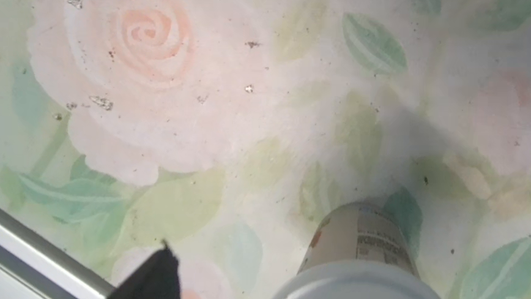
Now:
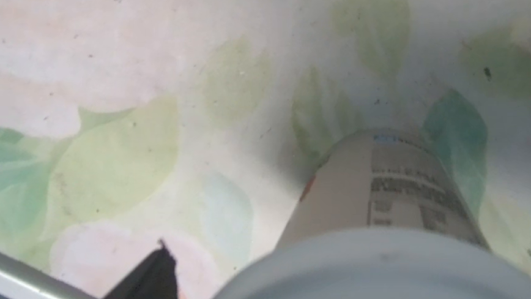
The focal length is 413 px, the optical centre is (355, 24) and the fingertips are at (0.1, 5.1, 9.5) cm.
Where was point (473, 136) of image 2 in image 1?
[413, 220]
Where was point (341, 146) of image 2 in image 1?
[337, 212]
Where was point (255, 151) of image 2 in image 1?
[271, 211]
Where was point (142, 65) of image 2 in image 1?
[207, 145]
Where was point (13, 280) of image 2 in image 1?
[81, 283]
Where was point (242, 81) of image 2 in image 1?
[271, 164]
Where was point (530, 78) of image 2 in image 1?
[451, 187]
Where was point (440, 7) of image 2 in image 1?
[401, 135]
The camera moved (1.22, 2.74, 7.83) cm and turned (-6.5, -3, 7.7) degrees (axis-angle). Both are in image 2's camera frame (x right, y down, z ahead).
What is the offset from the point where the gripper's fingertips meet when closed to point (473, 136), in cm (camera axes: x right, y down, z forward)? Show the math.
In image 1: (413, 220)
Lens distortion: small, but non-square pixels can throw off triangulation
Depth ≈ 12.8 cm
Right of the camera ≈ 3.6 cm
Down from the camera ≈ 3.2 cm
Offset = (right, down, depth) - fingertips = (3.6, 3.2, 12.8) - (0.1, 5.1, 9.5) = (3.5, -1.9, 3.3) cm
If I closed now, would that point be between the fingertips? no
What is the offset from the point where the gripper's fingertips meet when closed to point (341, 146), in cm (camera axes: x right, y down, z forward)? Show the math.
In image 1: (337, 212)
Lens distortion: small, but non-square pixels can throw off triangulation
Depth ≈ 12.3 cm
Right of the camera ≈ -0.4 cm
Down from the camera ≈ 3.4 cm
Offset = (right, down, depth) - fingertips = (-0.4, 3.4, 12.3) - (0.1, 5.1, 9.5) = (-0.5, -1.7, 2.8) cm
If I closed now, would that point be between the fingertips? no
